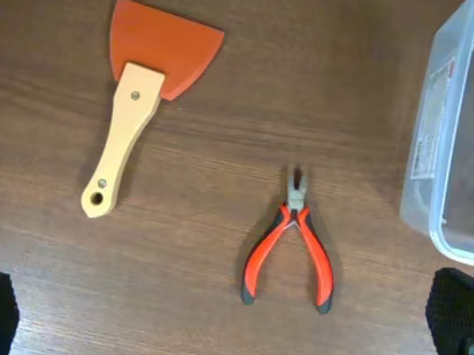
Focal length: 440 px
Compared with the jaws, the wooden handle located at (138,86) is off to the left.
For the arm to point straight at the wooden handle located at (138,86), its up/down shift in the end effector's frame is 4.7 centimetres down.
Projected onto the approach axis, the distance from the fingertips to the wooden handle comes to 26.9 centimetres.
